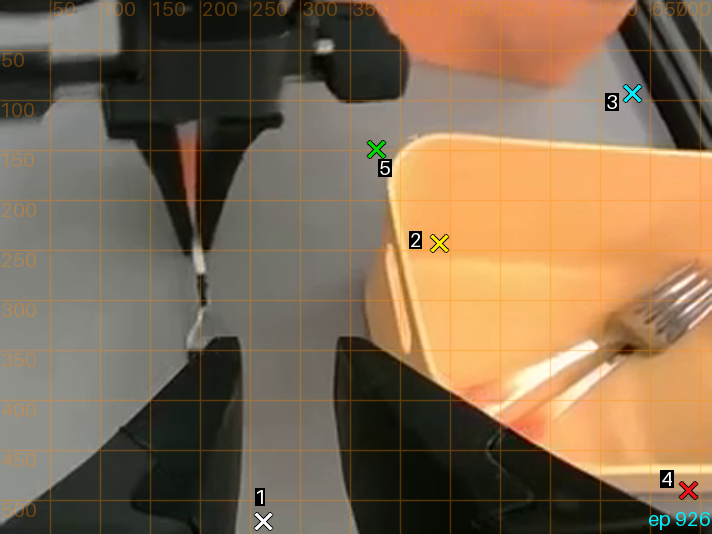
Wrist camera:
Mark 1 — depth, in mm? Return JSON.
{"value_mm": 282}
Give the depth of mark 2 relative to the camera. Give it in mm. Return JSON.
{"value_mm": 371}
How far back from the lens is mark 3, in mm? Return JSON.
{"value_mm": 524}
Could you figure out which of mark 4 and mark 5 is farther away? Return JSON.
{"value": "mark 5"}
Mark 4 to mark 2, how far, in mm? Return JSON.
{"value_mm": 150}
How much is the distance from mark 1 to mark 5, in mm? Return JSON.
{"value_mm": 224}
